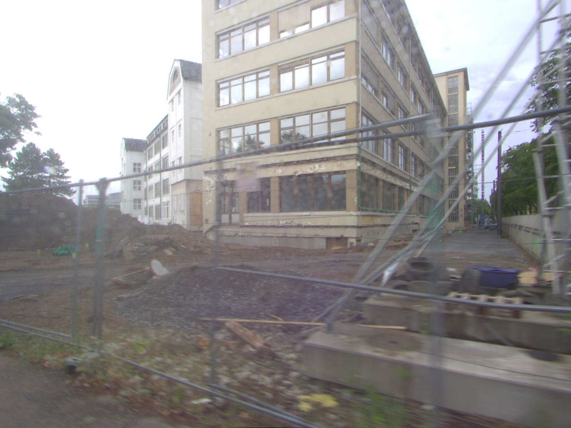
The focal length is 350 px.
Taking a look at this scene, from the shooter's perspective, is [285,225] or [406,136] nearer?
[406,136]

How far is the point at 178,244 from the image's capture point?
1579cm

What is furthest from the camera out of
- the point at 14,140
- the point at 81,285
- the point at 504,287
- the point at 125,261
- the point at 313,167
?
the point at 313,167

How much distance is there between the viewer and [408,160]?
126 feet

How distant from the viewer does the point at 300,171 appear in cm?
2482

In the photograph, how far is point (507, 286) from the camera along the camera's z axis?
19.6ft

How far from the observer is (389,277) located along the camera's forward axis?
634 cm

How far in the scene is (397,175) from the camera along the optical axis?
33.7 metres

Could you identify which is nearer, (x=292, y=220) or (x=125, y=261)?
(x=125, y=261)

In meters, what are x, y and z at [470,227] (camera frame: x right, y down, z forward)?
(34.92, 2.48, 68.31)

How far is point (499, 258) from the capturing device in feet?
52.0

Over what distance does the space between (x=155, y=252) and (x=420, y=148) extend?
39193mm

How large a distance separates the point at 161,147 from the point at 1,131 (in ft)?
156

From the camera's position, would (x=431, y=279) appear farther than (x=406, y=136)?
Yes

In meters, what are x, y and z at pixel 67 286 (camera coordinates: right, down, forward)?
(-5.38, 1.71, 8.33)

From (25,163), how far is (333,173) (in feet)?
238

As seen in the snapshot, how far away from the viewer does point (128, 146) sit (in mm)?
77916

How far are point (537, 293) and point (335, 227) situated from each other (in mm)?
17903

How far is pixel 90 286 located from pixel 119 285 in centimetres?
62

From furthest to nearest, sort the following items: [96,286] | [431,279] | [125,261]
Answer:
[125,261]
[96,286]
[431,279]

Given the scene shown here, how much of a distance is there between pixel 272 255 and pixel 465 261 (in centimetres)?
771

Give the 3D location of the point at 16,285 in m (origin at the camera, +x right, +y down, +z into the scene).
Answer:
(-6.67, 1.72, 8.31)

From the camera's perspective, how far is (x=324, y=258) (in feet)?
48.4
